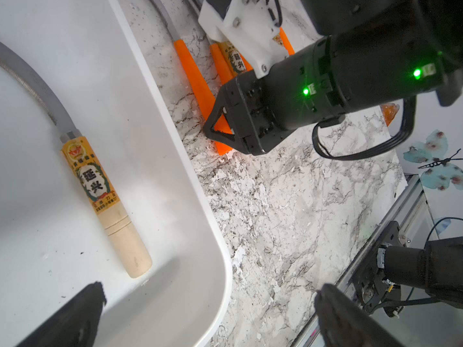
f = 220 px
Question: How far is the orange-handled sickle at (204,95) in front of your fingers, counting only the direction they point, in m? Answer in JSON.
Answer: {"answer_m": 0.222}

